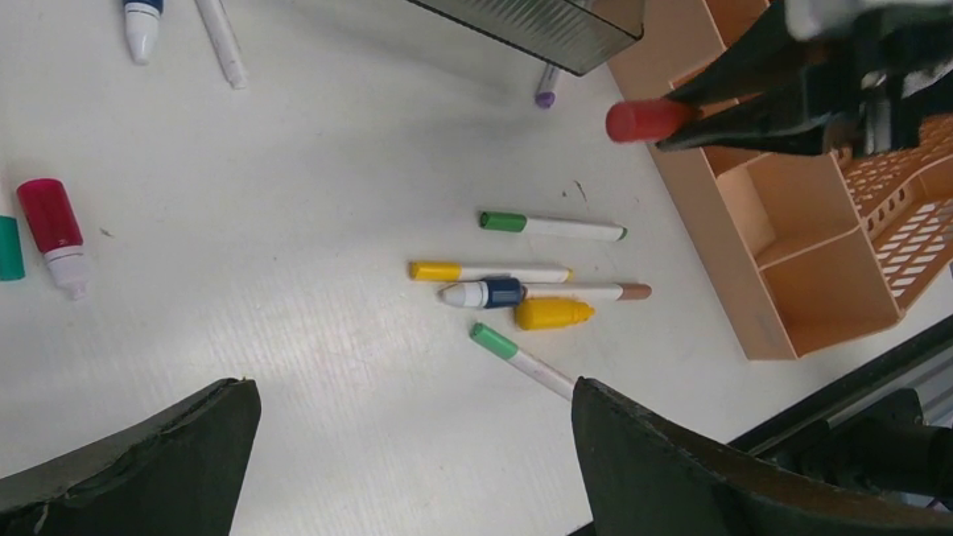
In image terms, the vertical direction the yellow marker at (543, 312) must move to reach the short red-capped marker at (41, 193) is up.
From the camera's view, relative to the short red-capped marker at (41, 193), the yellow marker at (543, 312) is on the right.
